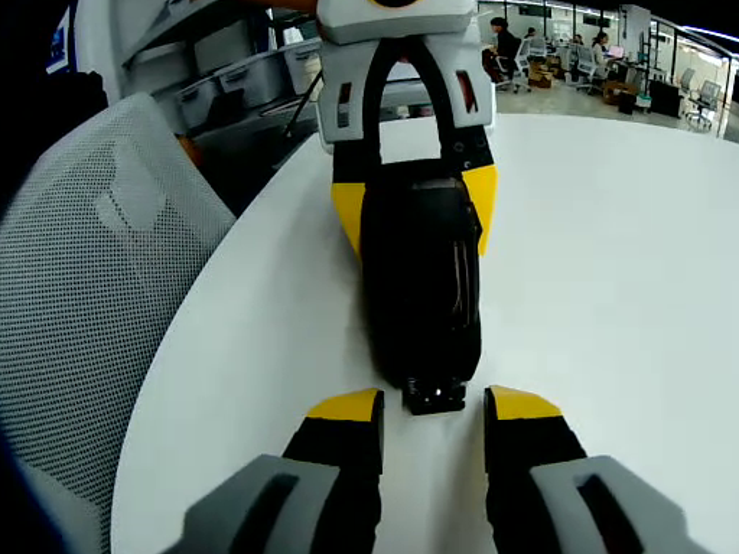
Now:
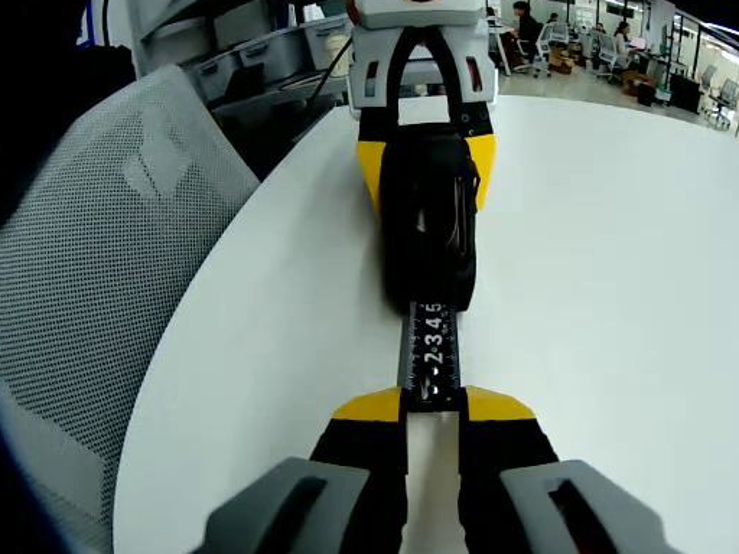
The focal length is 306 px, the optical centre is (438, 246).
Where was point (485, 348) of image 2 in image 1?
hidden
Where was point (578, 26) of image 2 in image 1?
[555, 39]
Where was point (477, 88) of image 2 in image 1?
[471, 109]
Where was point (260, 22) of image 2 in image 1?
[240, 46]
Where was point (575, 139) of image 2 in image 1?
[566, 156]
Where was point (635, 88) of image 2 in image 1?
[616, 97]
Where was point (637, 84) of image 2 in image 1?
[617, 93]
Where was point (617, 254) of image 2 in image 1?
[624, 283]
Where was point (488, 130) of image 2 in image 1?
[488, 160]
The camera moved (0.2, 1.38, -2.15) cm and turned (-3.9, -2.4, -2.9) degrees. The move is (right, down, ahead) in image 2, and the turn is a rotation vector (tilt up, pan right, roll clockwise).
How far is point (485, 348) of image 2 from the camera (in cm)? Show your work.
Same point in image 1: hidden, so can't triangulate
Depth ≈ 15.3 cm
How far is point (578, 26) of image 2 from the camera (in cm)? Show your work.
Same point in image 1: (555, 39)
Lens distortion: too large to triangulate
Depth ≈ 396.9 cm
